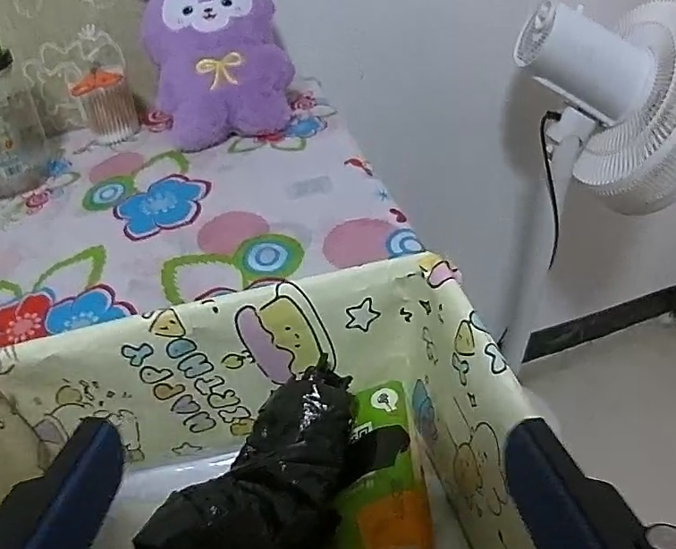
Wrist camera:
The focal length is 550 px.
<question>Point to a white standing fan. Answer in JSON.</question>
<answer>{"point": [631, 102]}</answer>
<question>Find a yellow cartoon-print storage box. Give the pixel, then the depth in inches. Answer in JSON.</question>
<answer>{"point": [102, 369], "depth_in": 7.5}</answer>
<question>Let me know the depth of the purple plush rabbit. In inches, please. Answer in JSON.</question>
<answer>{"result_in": 18.8}</answer>
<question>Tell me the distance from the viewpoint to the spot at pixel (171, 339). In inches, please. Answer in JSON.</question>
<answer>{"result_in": 7.6}</answer>
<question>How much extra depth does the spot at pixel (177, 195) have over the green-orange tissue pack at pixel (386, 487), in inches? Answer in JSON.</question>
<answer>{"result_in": 10.7}</answer>
